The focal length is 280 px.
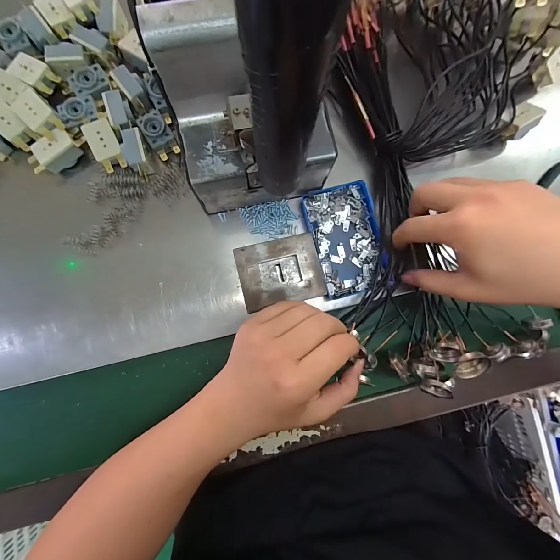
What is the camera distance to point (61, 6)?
295 millimetres

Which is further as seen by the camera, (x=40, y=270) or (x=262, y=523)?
(x=40, y=270)

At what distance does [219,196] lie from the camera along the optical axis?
25.8 cm

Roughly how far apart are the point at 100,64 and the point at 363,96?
0.281 meters

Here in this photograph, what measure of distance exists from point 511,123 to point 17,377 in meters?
0.562

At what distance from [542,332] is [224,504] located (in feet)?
1.225

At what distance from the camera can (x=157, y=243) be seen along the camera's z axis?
0.968ft

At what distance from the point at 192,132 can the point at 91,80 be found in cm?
16.7

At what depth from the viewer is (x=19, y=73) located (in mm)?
285

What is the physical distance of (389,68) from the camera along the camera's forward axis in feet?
1.185

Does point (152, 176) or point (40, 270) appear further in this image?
point (40, 270)

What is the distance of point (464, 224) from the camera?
20.1 centimetres

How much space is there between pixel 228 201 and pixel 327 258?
0.116m

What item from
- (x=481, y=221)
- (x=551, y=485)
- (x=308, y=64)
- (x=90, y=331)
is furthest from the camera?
(x=551, y=485)

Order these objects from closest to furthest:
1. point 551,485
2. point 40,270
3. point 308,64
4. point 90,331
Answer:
point 308,64 → point 90,331 → point 40,270 → point 551,485

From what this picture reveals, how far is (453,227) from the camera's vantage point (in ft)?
0.677

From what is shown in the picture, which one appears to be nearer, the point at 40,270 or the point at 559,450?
the point at 40,270

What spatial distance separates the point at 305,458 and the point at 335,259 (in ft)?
0.688

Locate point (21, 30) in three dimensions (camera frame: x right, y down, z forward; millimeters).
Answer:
(-270, -260, 295)

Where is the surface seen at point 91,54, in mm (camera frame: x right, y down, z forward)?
(-196, -235, 294)

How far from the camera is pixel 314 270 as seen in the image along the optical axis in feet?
0.898

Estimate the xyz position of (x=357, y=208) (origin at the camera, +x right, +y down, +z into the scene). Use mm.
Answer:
(83, -76, 300)

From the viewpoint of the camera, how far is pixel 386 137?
289mm
